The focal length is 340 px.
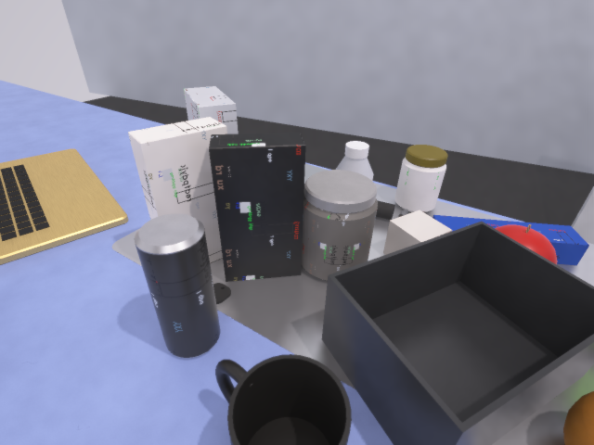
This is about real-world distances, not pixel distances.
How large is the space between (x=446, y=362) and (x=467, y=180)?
2669mm

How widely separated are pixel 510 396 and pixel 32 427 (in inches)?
13.82

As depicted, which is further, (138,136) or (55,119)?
(55,119)

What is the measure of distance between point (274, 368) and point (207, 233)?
0.708 feet

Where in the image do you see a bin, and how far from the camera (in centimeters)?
(458, 336), 34.8 centimeters

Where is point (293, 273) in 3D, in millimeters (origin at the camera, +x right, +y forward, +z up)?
(-4, 418, -62)

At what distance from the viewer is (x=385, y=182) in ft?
8.560

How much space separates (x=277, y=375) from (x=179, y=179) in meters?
0.220

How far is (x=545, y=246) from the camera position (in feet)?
1.208

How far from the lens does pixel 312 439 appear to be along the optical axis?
10.38 inches

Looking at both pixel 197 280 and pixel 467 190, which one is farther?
pixel 467 190

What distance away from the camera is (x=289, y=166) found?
33.8 centimetres

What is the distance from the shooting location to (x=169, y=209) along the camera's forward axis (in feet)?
1.196

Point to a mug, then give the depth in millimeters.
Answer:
[285,402], 265 millimeters

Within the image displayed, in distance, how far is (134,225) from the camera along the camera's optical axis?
0.505m

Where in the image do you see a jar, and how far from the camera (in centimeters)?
[420,178], 51.2 centimeters

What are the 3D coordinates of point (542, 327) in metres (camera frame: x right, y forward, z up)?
(0.242, 0.337, -0.104)

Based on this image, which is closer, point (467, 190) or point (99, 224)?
point (99, 224)

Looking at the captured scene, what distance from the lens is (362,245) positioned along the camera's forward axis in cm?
38.7

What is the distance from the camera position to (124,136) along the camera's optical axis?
0.810 m
